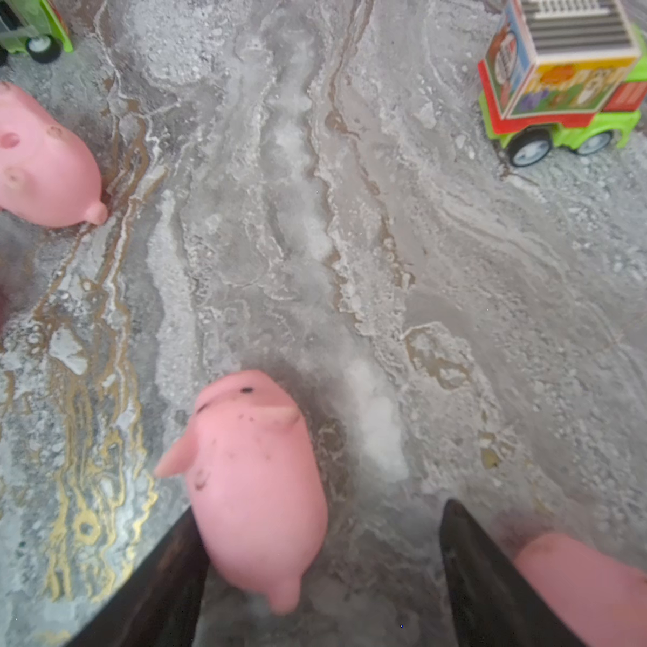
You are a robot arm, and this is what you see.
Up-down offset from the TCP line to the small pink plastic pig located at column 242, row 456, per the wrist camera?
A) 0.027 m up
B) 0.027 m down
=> A)
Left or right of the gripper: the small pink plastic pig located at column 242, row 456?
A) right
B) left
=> B)
